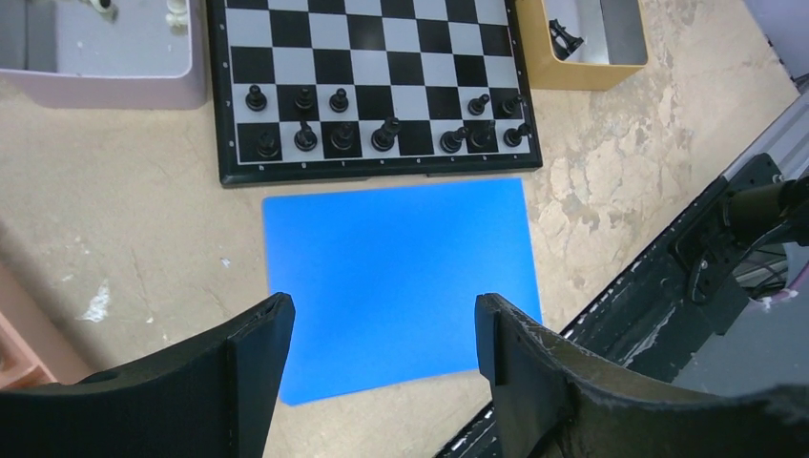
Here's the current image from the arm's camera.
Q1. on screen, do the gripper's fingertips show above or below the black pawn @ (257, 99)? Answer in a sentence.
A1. The gripper's fingertips appear below the black pawn @ (257, 99) in the photo.

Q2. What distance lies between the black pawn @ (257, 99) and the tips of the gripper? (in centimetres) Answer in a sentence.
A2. That's about 23.4 centimeters.

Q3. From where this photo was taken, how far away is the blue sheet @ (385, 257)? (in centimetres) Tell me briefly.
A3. Estimated at 33.9 centimeters.

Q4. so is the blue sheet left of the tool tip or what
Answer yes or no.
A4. yes

